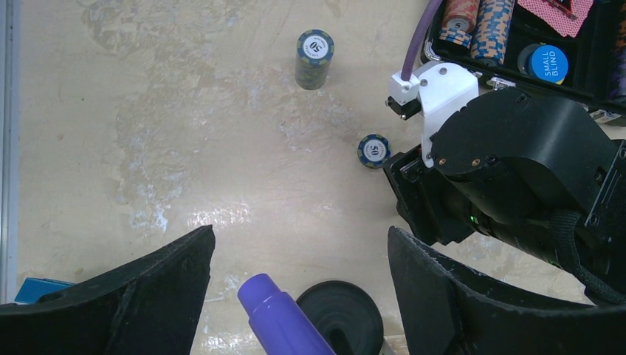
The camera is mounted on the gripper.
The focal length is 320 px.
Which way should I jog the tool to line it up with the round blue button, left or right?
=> right
